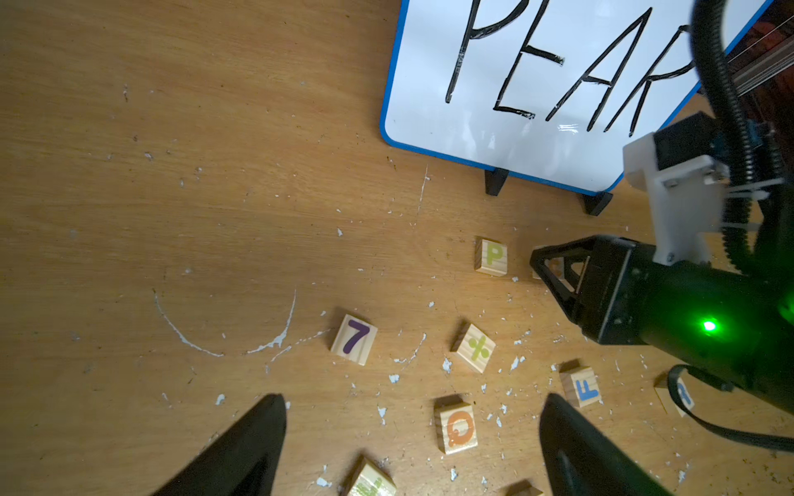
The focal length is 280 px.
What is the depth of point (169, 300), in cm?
20.6
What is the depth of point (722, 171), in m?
0.151
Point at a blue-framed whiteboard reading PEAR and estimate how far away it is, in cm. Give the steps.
Position in the image: (525, 87)
Edge pixels: (385, 97), (690, 97)
Span in the image = 690 - 385 = 305 px
Actual span ≈ 30.9 cm
Depth = focal length × actual span / span in the image = 280 × 30.9 / 305 = 28.4 cm
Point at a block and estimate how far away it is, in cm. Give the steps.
Position in the image: (354, 339)
Edge pixels: (338, 332), (371, 346)
Span in the image = √((371 - 338)² + (346 - 332)²) = 36 px
Actual span ≈ 2.9 cm
Depth = focal length × actual span / span in the image = 280 × 2.9 / 36 = 22.6 cm
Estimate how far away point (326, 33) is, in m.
0.328
